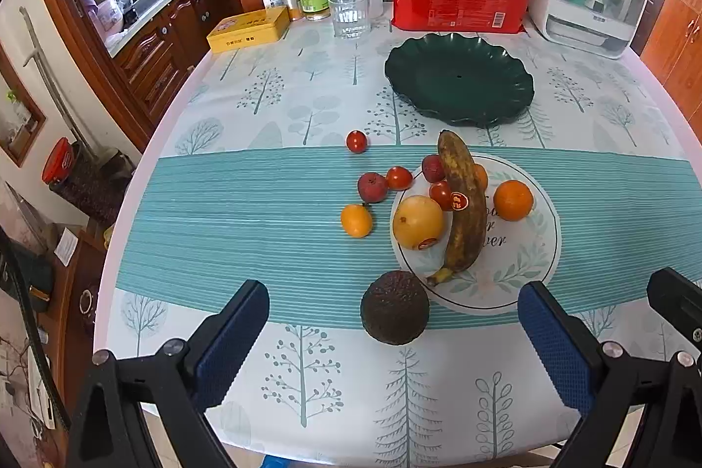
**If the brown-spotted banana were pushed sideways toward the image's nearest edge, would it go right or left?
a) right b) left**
a

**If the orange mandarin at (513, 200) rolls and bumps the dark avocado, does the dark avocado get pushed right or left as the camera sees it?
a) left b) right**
a

